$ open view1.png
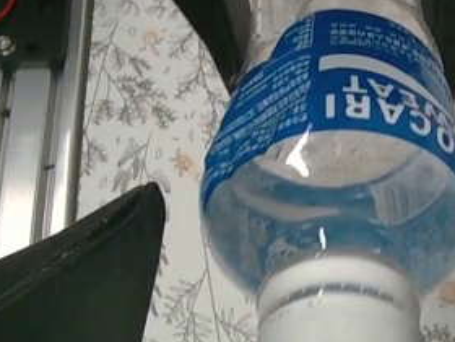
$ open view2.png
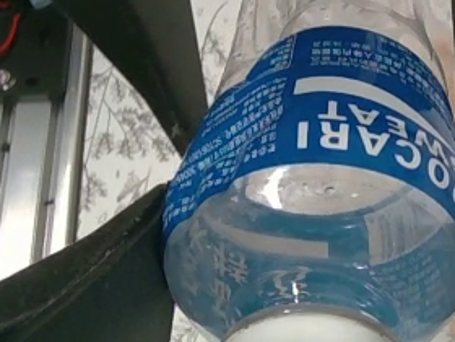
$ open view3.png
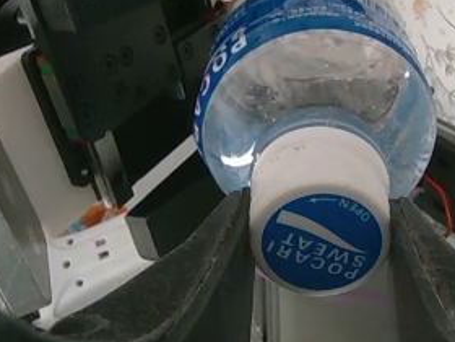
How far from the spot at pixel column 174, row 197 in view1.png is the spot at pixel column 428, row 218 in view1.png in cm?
28.3
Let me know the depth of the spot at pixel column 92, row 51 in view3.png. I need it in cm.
21.1
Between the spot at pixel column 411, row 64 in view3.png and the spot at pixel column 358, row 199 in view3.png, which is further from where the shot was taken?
spot at pixel column 411, row 64 in view3.png
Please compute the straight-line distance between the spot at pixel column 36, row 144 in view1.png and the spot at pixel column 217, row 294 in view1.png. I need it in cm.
14.8
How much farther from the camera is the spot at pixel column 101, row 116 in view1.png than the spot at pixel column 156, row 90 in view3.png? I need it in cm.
18.7
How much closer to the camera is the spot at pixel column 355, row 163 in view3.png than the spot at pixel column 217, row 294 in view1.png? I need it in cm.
24.1
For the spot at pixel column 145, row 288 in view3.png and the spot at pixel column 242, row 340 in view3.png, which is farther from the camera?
spot at pixel column 242, row 340 in view3.png
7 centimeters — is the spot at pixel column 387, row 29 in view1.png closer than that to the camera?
no
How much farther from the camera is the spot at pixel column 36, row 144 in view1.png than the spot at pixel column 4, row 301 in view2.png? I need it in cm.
32.9
